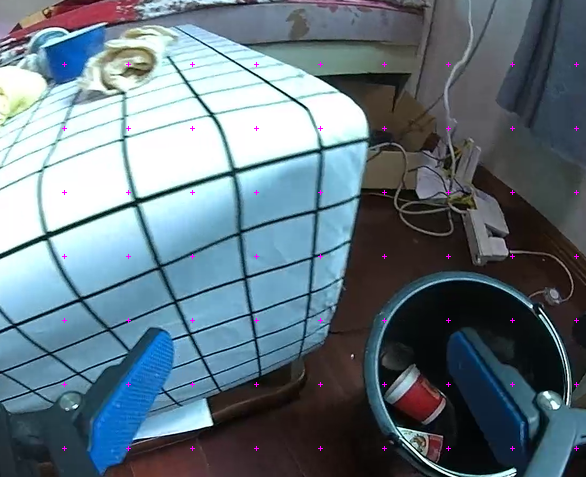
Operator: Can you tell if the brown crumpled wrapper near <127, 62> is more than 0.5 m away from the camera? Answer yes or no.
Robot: no
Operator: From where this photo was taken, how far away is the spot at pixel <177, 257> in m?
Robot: The camera is separated from the spot at pixel <177, 257> by 0.156 m.
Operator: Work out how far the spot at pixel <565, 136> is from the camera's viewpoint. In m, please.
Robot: The scene depth at the spot at pixel <565, 136> is 0.437 m.
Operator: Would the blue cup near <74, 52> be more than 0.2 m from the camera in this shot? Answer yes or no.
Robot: yes
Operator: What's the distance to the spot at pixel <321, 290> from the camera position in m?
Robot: Along the camera's viewing axis, the spot at pixel <321, 290> is 0.244 m out.
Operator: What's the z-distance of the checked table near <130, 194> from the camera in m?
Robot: The depth of the checked table near <130, 194> is 0.128 m.
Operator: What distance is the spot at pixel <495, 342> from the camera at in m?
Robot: In this image, the depth of the spot at pixel <495, 342> is roughly 0.354 m.
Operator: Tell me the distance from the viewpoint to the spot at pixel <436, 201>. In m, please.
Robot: The z-distance from the camera to the spot at pixel <436, 201> is 0.798 m.
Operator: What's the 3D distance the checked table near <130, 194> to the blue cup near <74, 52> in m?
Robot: The actual distance between the checked table near <130, 194> and the blue cup near <74, 52> is close to 0.261 m.
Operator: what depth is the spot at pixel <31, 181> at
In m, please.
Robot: The photo places the spot at pixel <31, 181> at a depth of 0.121 m.
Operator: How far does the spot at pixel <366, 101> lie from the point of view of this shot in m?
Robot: The spot at pixel <366, 101> is at a depth of 0.937 m.
